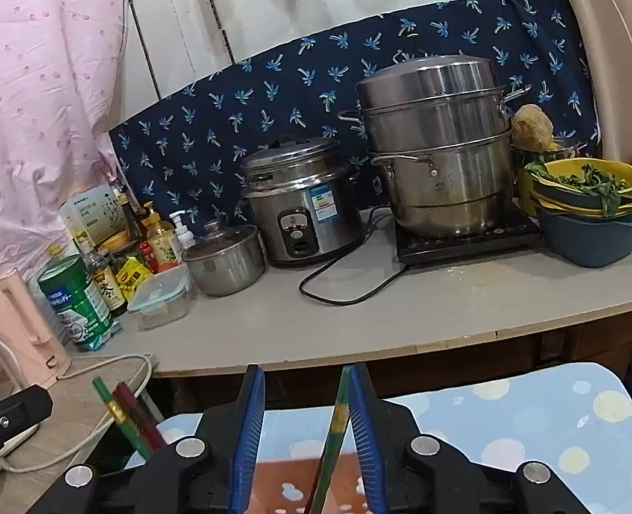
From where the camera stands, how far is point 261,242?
2.939 feet

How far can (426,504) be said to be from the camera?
61 mm

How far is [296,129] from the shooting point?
98.5cm

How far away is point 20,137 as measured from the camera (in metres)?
0.745

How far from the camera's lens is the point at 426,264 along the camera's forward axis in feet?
2.288

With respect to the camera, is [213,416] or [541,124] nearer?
[213,416]

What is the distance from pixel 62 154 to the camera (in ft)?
2.890

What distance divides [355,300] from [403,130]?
0.308 metres

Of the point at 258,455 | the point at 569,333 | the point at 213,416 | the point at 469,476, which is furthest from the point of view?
the point at 569,333

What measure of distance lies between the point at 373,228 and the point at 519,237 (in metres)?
0.412

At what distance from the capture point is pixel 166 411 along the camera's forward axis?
2.242ft

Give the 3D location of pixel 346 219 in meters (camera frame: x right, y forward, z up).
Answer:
(0.068, 0.827, 0.083)

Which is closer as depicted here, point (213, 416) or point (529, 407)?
point (213, 416)

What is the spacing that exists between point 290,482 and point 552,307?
441mm

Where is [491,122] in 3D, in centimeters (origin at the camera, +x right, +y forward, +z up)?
(30.6, 57.4, 23.9)

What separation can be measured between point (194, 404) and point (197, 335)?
0.181 meters

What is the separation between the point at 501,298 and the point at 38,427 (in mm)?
803

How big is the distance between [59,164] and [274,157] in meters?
0.668

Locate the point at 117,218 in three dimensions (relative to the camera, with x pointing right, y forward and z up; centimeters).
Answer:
(-63.8, 108.1, 13.4)

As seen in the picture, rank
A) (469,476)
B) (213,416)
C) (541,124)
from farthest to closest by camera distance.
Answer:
(541,124), (213,416), (469,476)

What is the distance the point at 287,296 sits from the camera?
2.424ft

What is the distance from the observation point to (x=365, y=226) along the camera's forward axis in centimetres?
97.4
